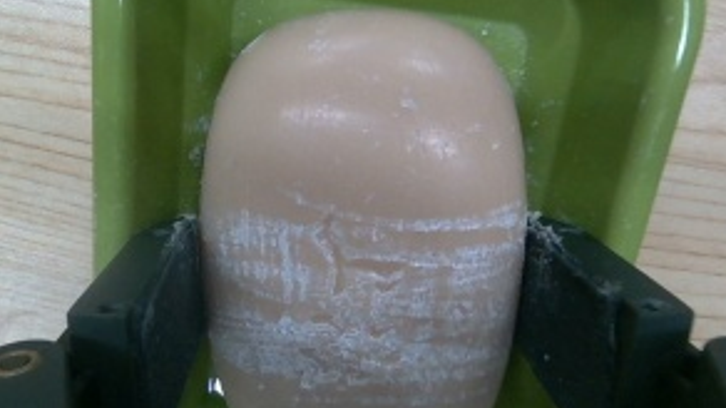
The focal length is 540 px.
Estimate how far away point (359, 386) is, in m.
0.082
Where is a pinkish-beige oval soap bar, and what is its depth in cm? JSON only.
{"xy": [364, 177], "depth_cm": 7.1}
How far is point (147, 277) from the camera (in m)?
0.070
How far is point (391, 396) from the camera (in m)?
0.082
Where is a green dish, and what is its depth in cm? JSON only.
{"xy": [583, 8], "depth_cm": 9.5}
